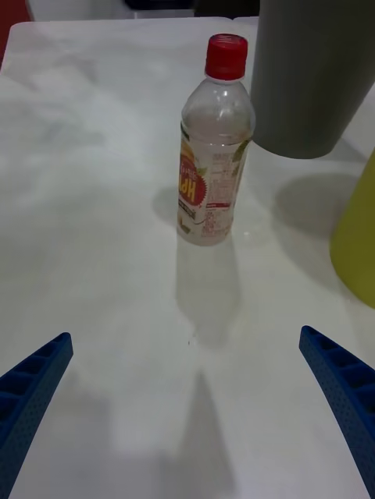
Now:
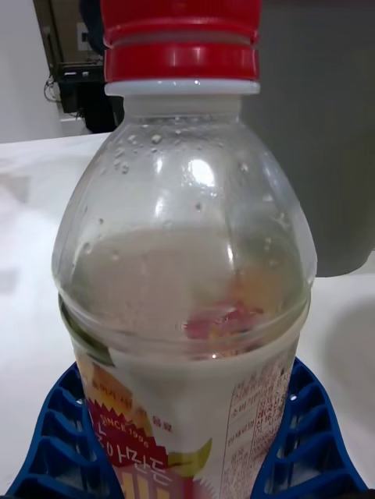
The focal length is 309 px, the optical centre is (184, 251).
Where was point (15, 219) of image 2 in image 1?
[91, 96]
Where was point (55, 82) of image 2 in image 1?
out of view
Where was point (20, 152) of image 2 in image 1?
[78, 33]
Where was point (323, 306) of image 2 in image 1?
[288, 174]
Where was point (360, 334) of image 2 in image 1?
[303, 190]
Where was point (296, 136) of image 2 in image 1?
[288, 61]
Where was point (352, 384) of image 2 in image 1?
[288, 209]
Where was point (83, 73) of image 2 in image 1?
out of view
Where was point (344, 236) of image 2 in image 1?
[312, 132]
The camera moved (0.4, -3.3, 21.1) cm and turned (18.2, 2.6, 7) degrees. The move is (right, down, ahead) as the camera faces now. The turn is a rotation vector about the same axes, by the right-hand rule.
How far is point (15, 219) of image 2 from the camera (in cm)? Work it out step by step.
Match in image 1: (91, 96)
Lens distortion: small
Corrected for the turn = (91, 96) rotated by (-18.2, -2.6, -7) degrees = (74, 215)
Parallax in x = 74 - 15 = 59 px
Pixels from centre = 74 - 184 = -110 px
Depth = (focal length * move right - pixels from centre * move ahead) / parallax = (309 * 0.4 - (-110) * 21.1) / 59 = (123.6 - (-2321)) / 59 = 2444.6 / 59 = 41.4 cm
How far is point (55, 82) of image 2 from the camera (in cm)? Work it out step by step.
Match in image 1: out of view, so can't triangulate
Depth by eye ≈ 234.2 cm
